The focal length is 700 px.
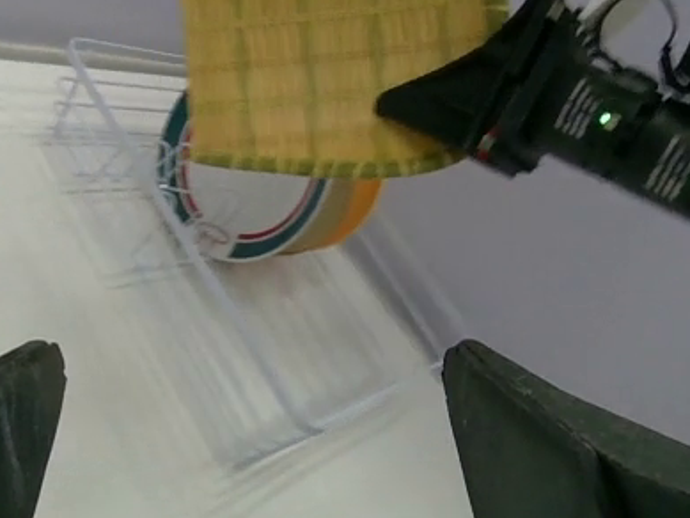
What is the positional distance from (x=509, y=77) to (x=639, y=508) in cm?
37.2

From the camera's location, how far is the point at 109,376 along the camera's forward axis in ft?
1.75

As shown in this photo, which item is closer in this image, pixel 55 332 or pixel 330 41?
pixel 330 41

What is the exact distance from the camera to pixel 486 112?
419mm

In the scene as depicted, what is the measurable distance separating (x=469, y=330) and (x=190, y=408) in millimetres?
442

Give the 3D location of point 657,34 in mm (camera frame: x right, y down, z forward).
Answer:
(323, -233, 755)

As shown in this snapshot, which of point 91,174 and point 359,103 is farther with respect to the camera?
point 91,174

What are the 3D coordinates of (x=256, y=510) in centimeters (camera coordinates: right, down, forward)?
(-7.2, 20.4, 55.4)

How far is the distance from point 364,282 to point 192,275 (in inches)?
11.25

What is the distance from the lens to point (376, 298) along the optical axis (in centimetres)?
89.9

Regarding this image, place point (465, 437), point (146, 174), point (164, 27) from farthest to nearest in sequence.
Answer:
point (164, 27) > point (146, 174) > point (465, 437)

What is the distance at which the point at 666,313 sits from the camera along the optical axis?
2.575 ft

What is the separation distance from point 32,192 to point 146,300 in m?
0.14

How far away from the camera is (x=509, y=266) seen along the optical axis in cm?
86.9

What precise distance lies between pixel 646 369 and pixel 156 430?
0.55 metres

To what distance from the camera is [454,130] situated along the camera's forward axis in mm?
434

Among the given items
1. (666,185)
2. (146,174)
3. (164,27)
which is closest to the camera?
(666,185)

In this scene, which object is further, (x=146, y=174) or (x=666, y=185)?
(x=146, y=174)

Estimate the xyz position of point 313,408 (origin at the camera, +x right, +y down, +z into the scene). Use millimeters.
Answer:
(-32, 148, 681)

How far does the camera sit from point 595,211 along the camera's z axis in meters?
0.81

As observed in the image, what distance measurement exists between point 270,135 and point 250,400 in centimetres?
26.4

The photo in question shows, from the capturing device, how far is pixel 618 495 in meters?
0.07

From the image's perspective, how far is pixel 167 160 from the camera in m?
0.70
